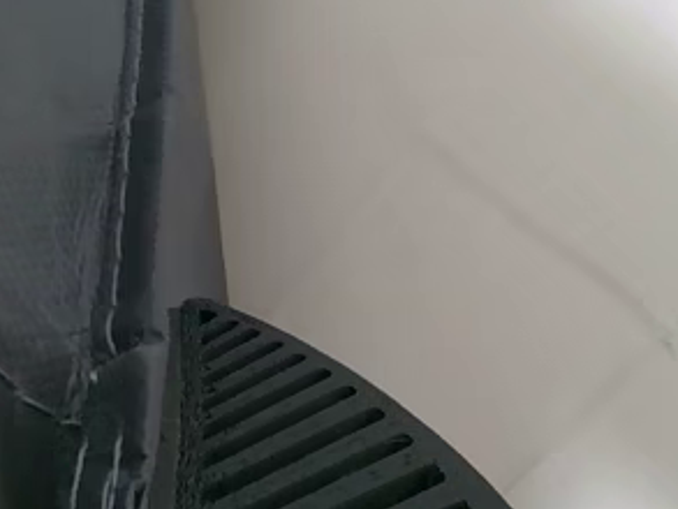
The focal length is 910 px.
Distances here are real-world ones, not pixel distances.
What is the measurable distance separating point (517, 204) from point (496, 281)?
0.048 feet

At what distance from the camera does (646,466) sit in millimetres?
143

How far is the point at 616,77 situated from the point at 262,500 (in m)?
0.115

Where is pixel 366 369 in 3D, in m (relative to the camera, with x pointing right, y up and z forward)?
(0.005, -0.022, 0.174)

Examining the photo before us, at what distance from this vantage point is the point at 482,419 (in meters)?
0.158

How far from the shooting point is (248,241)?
200 mm

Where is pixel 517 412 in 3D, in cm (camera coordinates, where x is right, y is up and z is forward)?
(2.9, -2.6, 15.6)

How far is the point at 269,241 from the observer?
0.197 m

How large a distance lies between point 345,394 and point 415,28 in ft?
0.382

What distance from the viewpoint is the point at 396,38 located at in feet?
0.654

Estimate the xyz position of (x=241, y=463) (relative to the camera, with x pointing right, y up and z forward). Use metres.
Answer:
(-0.009, -0.020, 0.087)

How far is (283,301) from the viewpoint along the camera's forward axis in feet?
0.620

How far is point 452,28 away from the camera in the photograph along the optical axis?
0.631 ft

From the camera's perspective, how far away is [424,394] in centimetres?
16.6

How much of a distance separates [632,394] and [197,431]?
81mm

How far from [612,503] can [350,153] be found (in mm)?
87

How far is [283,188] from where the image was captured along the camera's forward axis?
0.201 meters
